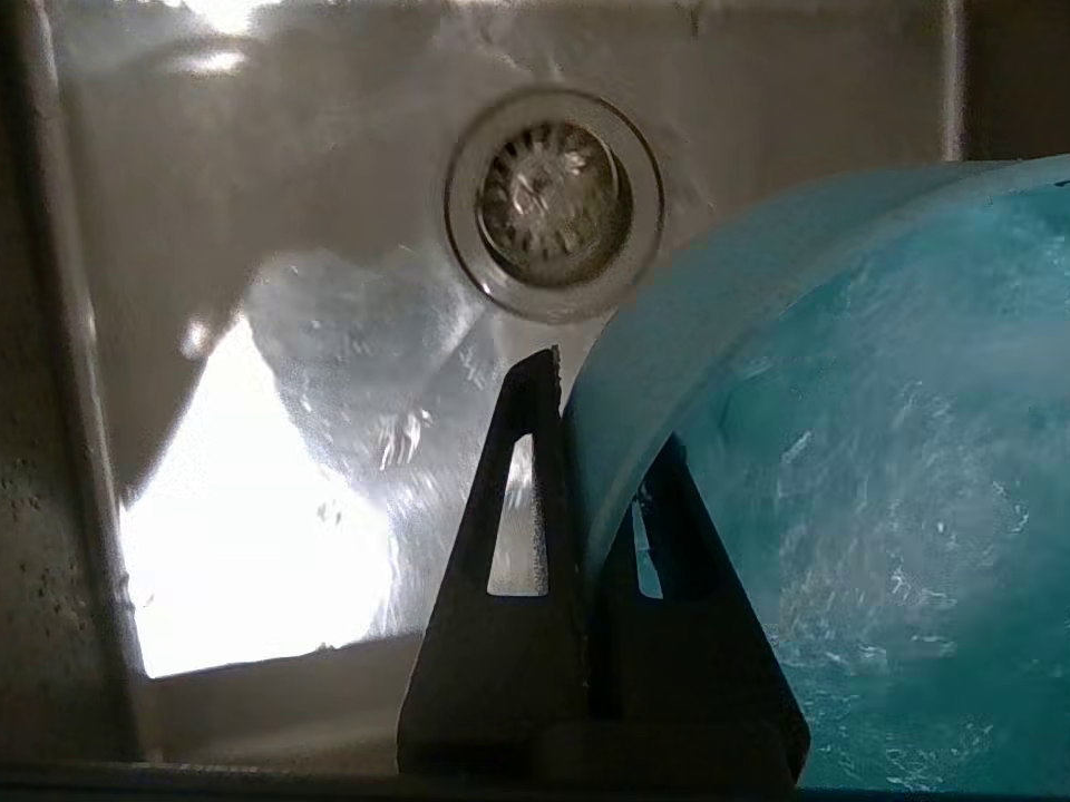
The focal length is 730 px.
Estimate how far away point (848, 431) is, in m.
0.16
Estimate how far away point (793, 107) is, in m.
0.38
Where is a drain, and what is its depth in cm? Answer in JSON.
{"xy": [555, 191], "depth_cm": 36.5}
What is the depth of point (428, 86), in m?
0.34
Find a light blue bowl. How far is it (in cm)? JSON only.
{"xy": [912, 354], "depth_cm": 15.1}
